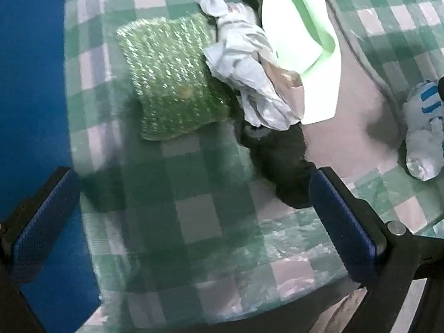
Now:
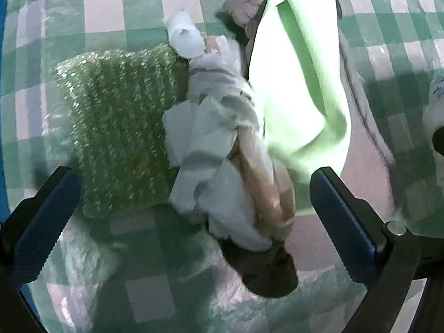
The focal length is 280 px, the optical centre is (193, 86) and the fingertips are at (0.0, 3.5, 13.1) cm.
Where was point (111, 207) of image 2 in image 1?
[165, 129]
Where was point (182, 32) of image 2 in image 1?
[210, 0]
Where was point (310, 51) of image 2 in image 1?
[303, 1]
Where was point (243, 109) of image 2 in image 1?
[261, 40]
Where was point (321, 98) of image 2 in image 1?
[315, 30]
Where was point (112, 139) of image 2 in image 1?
[164, 76]
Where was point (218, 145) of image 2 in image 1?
[247, 65]
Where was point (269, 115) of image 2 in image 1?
[279, 49]
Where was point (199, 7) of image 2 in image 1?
out of view
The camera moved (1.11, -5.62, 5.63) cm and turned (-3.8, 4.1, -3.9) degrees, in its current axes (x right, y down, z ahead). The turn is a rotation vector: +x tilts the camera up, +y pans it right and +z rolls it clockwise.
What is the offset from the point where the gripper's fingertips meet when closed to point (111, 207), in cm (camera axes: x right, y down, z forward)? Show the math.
Match in image 1: (165, 129)
Lens distortion: too large to triangulate
Estimated depth ≈ 15.4 cm
Right of the camera ≈ -5.0 cm
Down from the camera ≈ 7.4 cm
From the fingertips = (right, down, depth) - fingertips = (-5.0, 7.4, 15.4) - (0.0, 3.5, 13.1) = (-5.0, 3.9, 2.3) cm
Between the fingers? no
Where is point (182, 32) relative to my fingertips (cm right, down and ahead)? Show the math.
Match in image 1: (210, 0)
Lens distortion: small
Without the rotation = (210, 0) rotated by (3.8, -4.1, 3.9) degrees = (197, -20)
Shift in y = -20 - 32 = -52 px
Pixels from centre = -20 - 86 = -106 px
Depth = (focal length · move down - pixels from centre · move ahead) / shift = (280 · (-5.62) - (-106) · 5.63) / (-52) = (-1573.6 - (-596.78)) / (-52) = -976.82 / (-52) = 18.8 cm
Right of the camera = (x - centre x) · depth / focal length = (182 - 193) · 18.8 / 280 = -0.7 cm
Down from the camera = (y - centre y) · depth / focal length = (32 - 86) · 18.8 / 280 = -3.6 cm
From the fingertips = (right, down, depth) - fingertips = (-0.7, -3.6, 18.8) - (0.0, 3.5, 13.1) = (-0.7, -7.1, 5.7) cm
Between the fingers? no
